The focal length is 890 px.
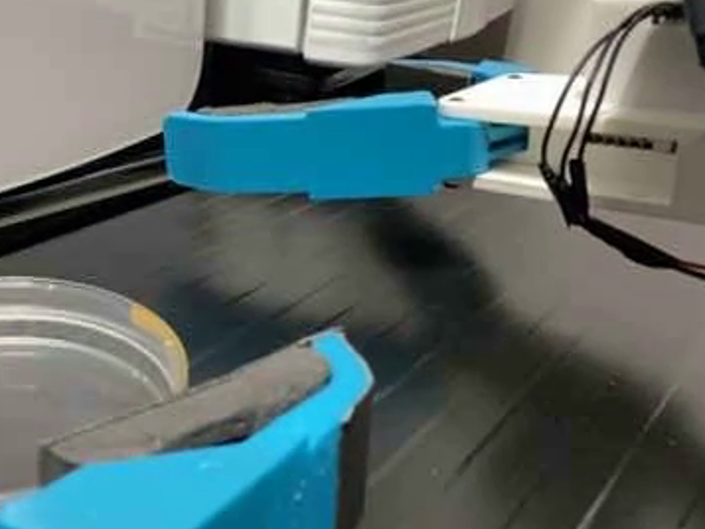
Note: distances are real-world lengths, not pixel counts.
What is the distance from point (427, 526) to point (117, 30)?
0.25m

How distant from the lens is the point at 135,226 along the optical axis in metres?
0.33

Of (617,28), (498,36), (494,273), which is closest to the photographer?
(617,28)

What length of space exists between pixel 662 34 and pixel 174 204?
0.19 metres

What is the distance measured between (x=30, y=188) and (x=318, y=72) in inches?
6.73

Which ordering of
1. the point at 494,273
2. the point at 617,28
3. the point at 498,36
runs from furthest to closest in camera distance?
1. the point at 498,36
2. the point at 494,273
3. the point at 617,28

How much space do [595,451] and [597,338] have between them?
65mm

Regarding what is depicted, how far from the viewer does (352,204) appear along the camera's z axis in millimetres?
377

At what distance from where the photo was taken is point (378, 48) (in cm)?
43.6

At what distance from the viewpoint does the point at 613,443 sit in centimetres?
23.4

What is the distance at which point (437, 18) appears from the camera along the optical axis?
51.3cm

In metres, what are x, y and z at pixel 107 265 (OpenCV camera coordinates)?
(-0.082, 0.000, 0.293)

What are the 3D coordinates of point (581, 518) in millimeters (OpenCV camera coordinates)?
(50, 56, 204)

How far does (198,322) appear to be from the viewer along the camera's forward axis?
26.5 cm

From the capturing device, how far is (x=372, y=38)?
1.416 feet

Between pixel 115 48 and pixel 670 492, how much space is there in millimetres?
262

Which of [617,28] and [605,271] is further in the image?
[605,271]

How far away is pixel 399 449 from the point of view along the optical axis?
21.8 cm

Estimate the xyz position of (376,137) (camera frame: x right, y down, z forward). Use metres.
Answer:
(0.008, -0.041, 0.289)

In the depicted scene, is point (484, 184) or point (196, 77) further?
point (196, 77)

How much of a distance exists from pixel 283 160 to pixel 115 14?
4.55 inches

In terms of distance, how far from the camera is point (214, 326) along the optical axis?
263 mm
